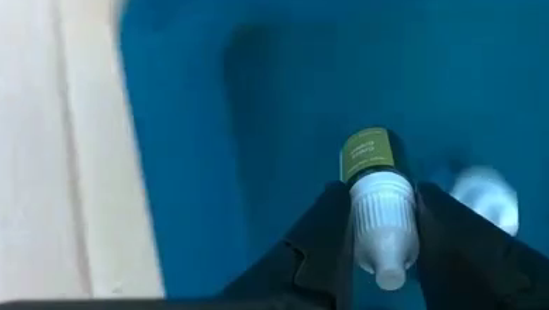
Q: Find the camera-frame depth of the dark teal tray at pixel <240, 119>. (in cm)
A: roughly 17 cm
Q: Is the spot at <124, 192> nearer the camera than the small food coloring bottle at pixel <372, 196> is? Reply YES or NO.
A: NO
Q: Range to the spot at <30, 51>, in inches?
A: roughly 7 in
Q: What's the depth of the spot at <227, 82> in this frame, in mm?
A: roughly 167 mm
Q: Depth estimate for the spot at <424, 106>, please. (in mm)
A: roughly 166 mm
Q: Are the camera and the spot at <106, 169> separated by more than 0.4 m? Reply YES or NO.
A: NO
